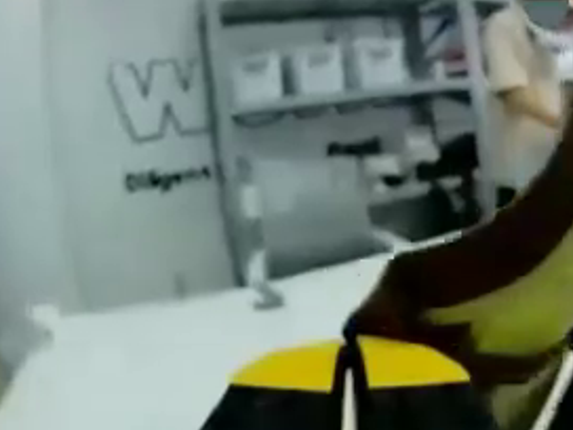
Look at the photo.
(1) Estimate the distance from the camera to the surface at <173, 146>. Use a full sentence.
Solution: The camera's distance to the surface at <173, 146> comes out to 2.66 m.
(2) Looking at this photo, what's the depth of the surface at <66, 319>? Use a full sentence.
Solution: The camera depth at the surface at <66, 319> is 1.00 m.
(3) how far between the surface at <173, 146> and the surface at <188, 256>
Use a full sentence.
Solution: In the real scene, the surface at <173, 146> and the surface at <188, 256> are separated by 0.68 m, point to point.
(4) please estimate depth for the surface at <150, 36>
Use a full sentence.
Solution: The camera depth at the surface at <150, 36> is 2.51 m.
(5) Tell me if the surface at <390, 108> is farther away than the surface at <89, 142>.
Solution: Yes.
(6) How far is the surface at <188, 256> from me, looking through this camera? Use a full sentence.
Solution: Seen from the camera, the surface at <188, 256> lies at a depth of 2.78 m.
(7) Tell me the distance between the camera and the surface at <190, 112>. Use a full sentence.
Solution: From the viewpoint of this photo, the surface at <190, 112> is 2.66 m away.
